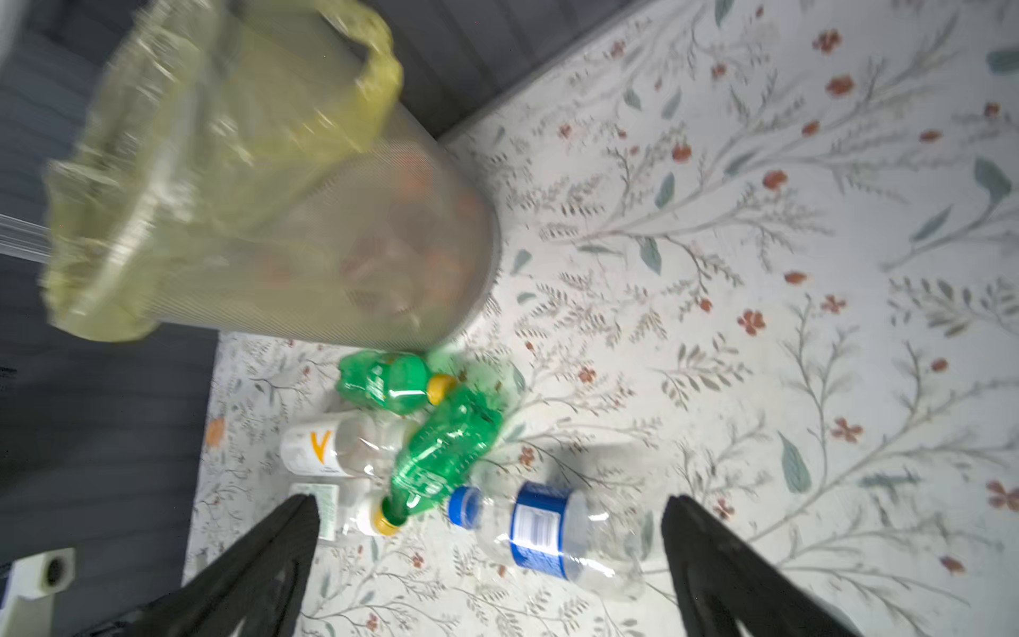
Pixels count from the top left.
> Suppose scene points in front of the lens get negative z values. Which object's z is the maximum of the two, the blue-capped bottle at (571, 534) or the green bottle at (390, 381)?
The blue-capped bottle.
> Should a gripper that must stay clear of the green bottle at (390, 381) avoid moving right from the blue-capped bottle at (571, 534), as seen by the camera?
No.
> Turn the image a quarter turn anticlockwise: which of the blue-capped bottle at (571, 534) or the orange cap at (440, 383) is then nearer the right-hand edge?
The blue-capped bottle.
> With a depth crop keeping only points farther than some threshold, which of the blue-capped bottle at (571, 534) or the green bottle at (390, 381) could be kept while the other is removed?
The green bottle.
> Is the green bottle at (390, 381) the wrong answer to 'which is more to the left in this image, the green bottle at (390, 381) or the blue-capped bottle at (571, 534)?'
No.
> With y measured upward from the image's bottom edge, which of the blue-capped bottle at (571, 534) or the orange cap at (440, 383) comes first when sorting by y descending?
The orange cap.
